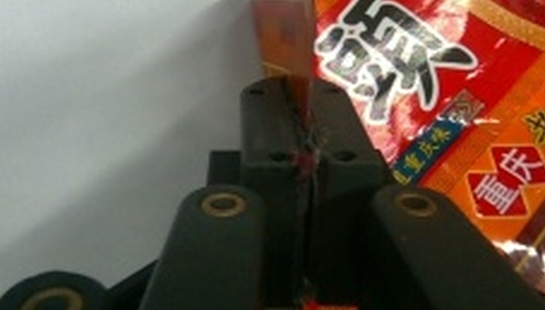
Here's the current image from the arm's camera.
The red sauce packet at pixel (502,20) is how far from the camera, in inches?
5.2 in
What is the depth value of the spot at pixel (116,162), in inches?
4.3 in
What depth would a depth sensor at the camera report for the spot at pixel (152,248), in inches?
4.2 in
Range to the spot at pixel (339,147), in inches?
3.2 in
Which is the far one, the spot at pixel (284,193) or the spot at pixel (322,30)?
the spot at pixel (322,30)
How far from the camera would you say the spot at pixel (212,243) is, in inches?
2.5 in
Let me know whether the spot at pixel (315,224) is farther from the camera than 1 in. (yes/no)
yes
